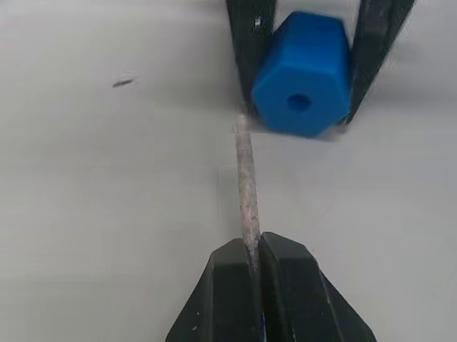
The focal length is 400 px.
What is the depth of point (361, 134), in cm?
14.0
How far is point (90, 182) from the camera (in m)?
0.13
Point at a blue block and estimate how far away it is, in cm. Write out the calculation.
Position in the image: (300, 90)
Endpoints: (294, 133), (316, 15)
Size in pixels = √((316 − 294)² + (133 − 15)²) = 120 px
Actual size ≈ 3.9 cm
Depth = focal length × actual size ÷ size in pixels = 400 × 3.9 ÷ 120 = 13.0 cm
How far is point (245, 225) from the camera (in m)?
0.11
